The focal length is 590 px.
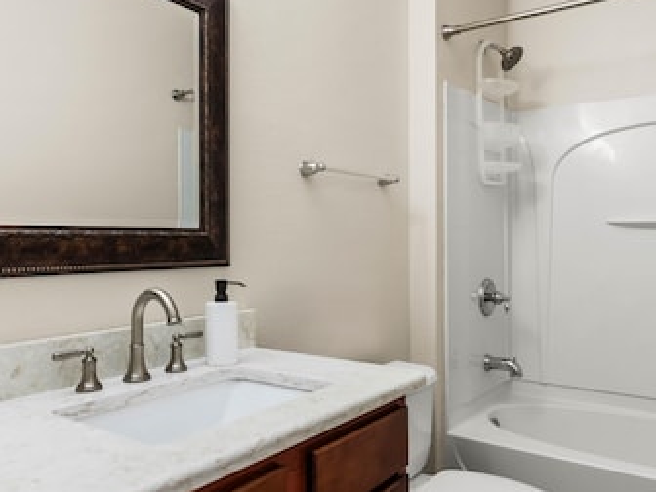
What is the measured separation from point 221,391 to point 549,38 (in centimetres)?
230

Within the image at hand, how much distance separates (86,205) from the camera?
1.23m

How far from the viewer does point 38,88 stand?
3.77 feet

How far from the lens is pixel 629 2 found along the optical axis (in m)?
2.49

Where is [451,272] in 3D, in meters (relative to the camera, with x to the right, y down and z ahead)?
(0.49, 0.10, 2.26)

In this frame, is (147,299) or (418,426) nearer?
(147,299)

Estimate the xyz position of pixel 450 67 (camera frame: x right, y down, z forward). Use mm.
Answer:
(485, -702, 2279)

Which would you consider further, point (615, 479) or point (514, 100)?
point (514, 100)

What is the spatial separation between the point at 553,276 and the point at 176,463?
2265 millimetres

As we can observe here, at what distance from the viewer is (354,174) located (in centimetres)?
193

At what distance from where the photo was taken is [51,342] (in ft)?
3.68

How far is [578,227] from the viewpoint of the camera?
2.58 meters

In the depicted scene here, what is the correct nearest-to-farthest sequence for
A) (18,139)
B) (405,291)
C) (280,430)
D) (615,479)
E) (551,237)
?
(280,430) → (18,139) → (615,479) → (405,291) → (551,237)

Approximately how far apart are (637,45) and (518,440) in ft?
5.72

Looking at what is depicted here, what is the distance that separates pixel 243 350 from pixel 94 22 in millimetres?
805

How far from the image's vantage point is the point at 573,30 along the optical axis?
8.64ft

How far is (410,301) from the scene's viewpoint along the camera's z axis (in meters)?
2.23

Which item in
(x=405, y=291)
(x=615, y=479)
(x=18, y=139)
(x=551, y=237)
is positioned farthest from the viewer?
(x=551, y=237)

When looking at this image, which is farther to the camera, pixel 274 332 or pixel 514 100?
pixel 514 100

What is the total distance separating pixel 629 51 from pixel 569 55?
259mm

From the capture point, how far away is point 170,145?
4.52 ft

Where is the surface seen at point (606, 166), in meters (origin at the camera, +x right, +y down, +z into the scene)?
(1.22, -0.35, 2.51)

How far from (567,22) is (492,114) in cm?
61
